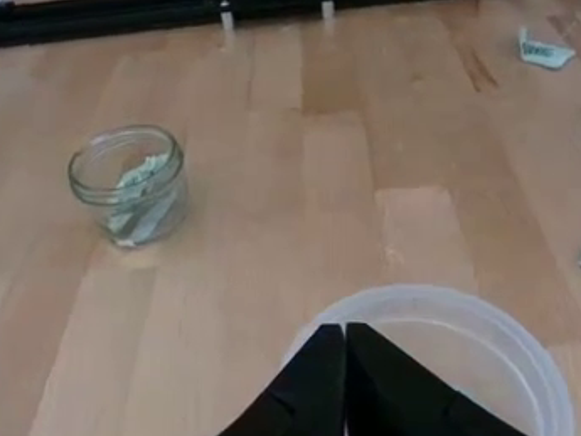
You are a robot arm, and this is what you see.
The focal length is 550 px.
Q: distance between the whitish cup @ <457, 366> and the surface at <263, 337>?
102 millimeters

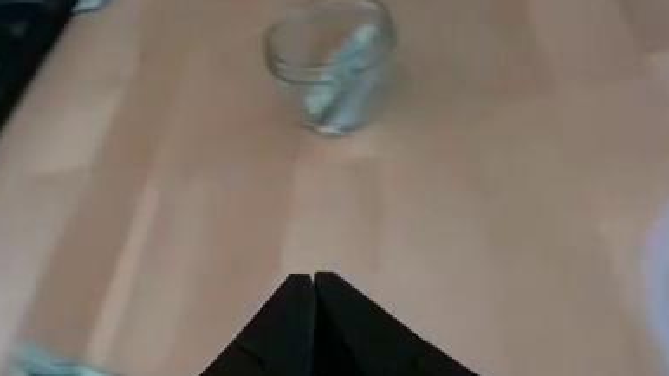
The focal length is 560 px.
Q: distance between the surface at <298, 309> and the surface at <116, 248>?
239 millimeters

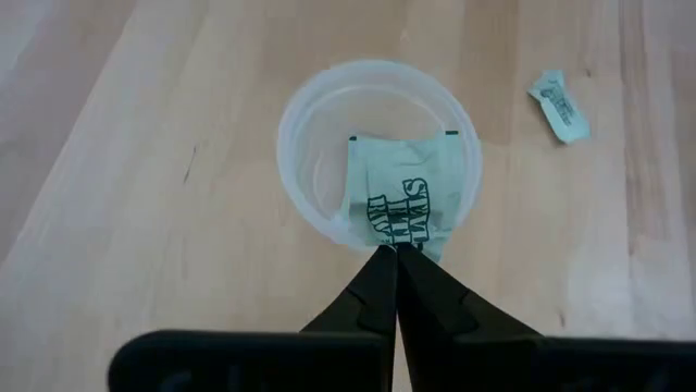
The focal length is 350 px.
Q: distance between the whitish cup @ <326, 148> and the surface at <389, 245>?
131 millimeters

